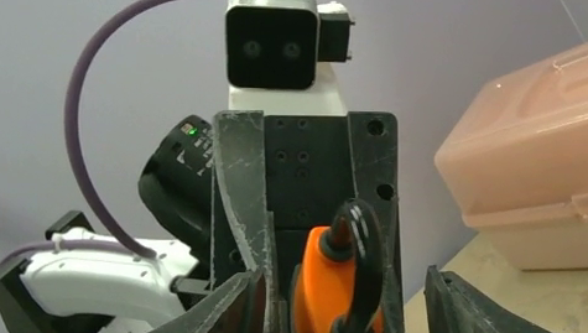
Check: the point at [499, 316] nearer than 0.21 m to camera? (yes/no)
yes
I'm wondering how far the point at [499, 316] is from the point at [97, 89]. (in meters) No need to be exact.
roughly 0.73 m
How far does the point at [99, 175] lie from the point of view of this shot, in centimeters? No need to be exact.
roughly 76 cm
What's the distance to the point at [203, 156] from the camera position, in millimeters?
roughly 312 mm
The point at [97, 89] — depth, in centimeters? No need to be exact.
roughly 75 cm
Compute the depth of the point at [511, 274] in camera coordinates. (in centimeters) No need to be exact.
roughly 72 cm
